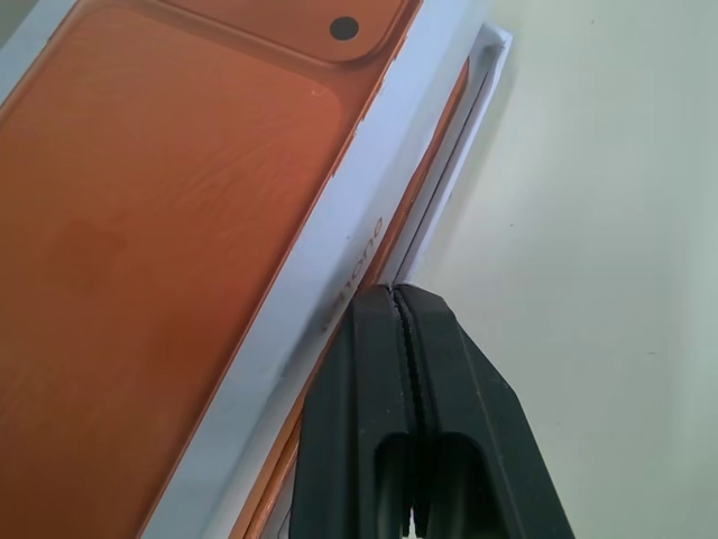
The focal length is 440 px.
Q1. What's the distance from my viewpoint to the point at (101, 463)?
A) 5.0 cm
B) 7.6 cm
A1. B)

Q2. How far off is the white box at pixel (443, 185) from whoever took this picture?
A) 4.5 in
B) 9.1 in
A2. A)

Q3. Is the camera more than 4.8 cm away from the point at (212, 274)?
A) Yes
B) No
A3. A)

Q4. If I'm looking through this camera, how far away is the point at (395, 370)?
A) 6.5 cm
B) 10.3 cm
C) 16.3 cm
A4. A)

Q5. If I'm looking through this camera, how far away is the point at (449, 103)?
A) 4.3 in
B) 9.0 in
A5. A)

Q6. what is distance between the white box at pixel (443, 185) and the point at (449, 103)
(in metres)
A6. 0.020 m.

